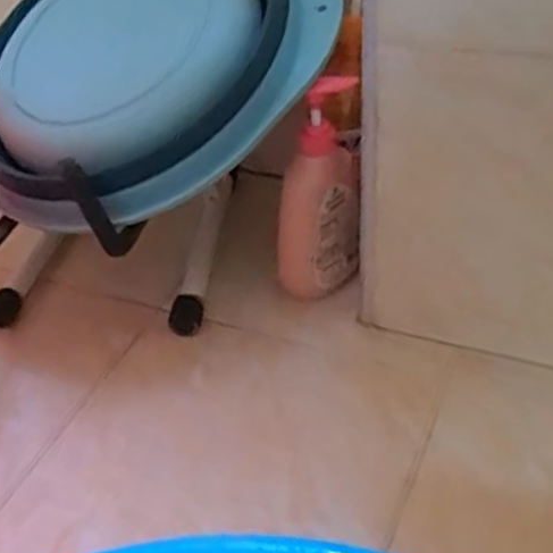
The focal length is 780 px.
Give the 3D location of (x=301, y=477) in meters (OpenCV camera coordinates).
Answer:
(0.020, 0.162, 0.637)

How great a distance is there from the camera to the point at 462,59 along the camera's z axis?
579 millimetres

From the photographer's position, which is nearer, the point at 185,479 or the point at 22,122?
the point at 185,479

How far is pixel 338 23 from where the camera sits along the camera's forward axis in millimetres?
736

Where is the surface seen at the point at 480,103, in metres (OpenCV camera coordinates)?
(0.153, -0.130, 0.596)

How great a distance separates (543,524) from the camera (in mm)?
608

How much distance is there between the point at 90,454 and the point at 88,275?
0.751 ft

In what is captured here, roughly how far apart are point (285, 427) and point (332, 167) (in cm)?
24.2

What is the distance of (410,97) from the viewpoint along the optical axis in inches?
24.03

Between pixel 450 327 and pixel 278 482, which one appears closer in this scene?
pixel 278 482

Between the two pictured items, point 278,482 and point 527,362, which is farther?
point 527,362

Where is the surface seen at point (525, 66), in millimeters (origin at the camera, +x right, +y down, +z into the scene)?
(177, -150, 566)

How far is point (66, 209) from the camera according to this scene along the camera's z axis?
2.210 feet

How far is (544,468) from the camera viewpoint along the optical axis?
2.046 ft

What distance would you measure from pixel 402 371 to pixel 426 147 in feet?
0.692

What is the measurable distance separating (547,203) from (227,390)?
1.032 ft

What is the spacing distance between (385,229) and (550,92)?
19.6 cm

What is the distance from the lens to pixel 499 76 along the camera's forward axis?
579mm

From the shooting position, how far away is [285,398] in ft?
2.278

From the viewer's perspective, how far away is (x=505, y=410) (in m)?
0.681

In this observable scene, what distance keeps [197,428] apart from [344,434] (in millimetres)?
126
